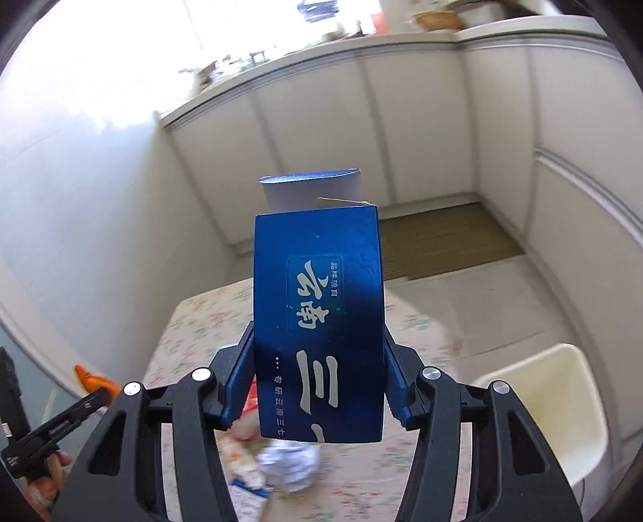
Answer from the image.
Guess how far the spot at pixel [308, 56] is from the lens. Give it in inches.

24.2

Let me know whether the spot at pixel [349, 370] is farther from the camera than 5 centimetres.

Yes

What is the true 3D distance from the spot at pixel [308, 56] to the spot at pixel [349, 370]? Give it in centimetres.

91.8

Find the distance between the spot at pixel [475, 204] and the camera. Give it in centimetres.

95.5

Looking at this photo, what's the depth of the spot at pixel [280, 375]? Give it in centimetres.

9.4

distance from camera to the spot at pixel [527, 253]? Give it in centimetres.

65.5

